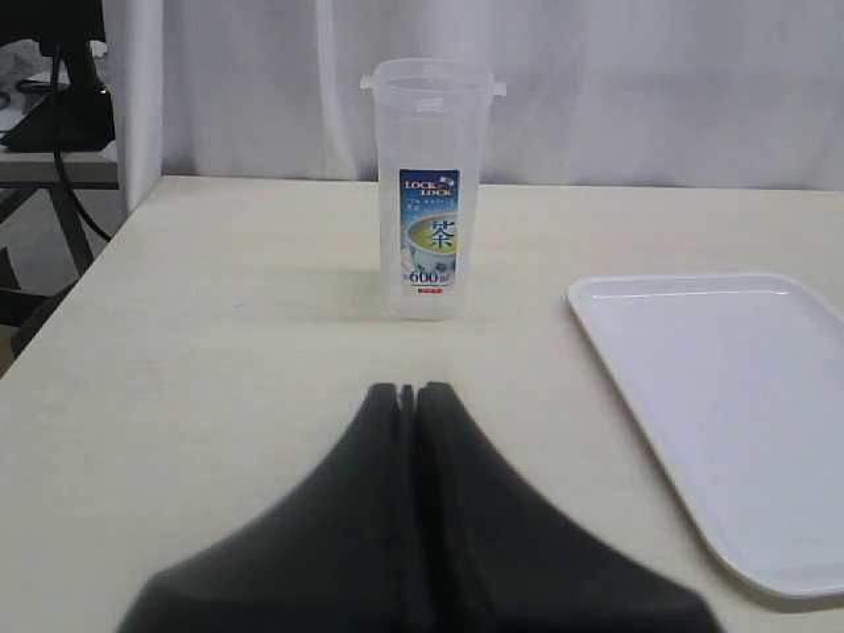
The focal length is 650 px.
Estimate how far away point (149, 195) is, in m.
0.63
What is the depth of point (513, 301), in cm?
49.7
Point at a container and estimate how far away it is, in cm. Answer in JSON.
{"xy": [431, 102], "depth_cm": 38.0}
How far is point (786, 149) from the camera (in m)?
0.67
